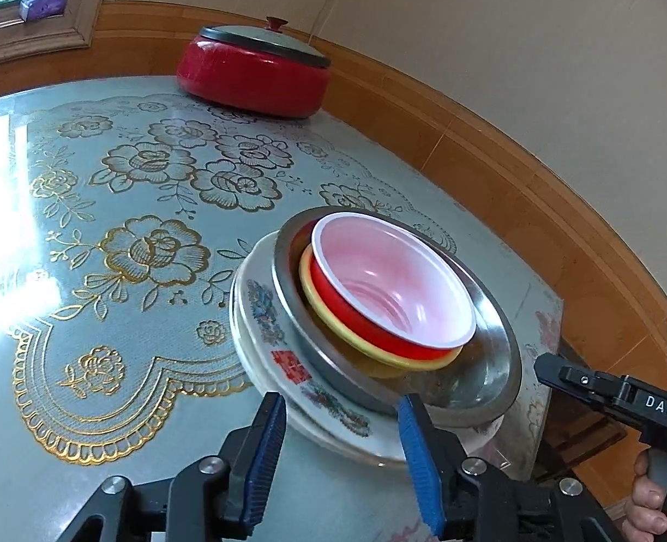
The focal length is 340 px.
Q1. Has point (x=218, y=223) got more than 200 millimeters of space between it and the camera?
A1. yes

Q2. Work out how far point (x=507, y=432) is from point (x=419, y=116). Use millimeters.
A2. Best guess: 1354 millimeters.

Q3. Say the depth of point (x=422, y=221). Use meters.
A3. Looks like 0.512 meters.

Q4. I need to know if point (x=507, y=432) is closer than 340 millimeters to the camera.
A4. yes

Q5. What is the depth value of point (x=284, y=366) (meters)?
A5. About 0.156 meters from the camera.

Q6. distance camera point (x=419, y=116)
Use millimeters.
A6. That's 1311 millimeters.

